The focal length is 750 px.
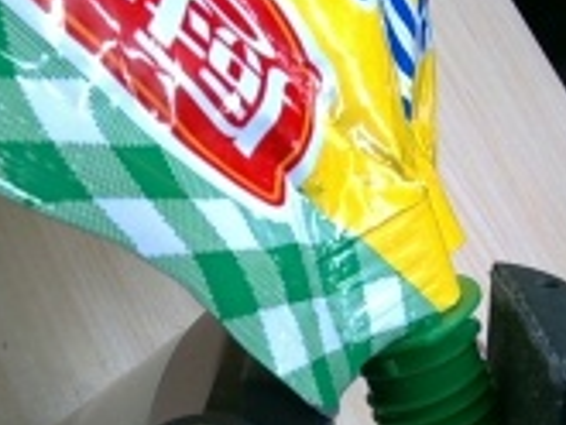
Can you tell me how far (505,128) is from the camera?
0.45 m

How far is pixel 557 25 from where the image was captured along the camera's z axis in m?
1.88

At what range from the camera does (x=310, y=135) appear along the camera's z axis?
85 mm

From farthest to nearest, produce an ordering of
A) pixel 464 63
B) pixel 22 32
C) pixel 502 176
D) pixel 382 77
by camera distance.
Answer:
pixel 464 63 > pixel 502 176 > pixel 382 77 > pixel 22 32

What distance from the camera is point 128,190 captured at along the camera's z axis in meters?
0.07

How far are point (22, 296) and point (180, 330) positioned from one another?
0.04m

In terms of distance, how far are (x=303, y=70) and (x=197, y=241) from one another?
28 mm

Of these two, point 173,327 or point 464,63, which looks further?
point 464,63

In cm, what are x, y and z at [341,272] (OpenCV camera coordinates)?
(0.6, 0.6, 7.3)

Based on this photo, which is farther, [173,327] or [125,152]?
[173,327]

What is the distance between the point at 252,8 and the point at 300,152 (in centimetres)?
2.0

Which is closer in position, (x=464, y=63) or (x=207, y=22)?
(x=207, y=22)

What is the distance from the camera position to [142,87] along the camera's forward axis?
7.1 centimetres

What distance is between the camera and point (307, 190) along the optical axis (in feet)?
0.23

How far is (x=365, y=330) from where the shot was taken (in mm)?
76

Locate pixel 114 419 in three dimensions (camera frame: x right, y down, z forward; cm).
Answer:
(-4.2, 5.2, 18.7)

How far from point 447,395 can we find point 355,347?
0.71 inches

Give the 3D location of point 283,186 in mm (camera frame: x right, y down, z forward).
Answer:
(0, -2, 67)

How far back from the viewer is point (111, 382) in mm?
194

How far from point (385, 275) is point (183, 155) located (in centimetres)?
2.3

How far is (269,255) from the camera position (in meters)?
0.07

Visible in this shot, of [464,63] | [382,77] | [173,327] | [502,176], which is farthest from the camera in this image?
[464,63]

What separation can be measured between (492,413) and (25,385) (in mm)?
126
